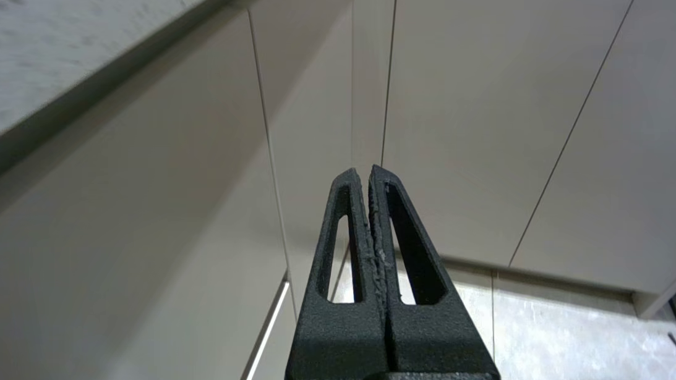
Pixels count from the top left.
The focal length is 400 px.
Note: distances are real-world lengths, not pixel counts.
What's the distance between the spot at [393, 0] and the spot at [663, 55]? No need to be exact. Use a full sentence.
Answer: The Euclidean distance from the spot at [393, 0] to the spot at [663, 55] measures 40 centimeters.
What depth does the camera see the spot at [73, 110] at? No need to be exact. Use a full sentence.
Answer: Measured from the camera, the spot at [73, 110] is 18 centimeters away.
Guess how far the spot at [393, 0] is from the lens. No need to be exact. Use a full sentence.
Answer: In this image, the depth of the spot at [393, 0] is roughly 61 centimeters.
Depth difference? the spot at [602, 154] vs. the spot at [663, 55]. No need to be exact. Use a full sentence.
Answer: Along the optical axis, the spot at [602, 154] is offset behind the spot at [663, 55] by 13 centimeters.
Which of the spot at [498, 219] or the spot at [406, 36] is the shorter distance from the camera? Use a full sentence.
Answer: The spot at [498, 219] and the spot at [406, 36] differ in depth, and the closer of them is the spot at [406, 36].
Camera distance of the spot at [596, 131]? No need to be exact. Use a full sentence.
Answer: The camera is separated from the spot at [596, 131] by 69 centimeters.
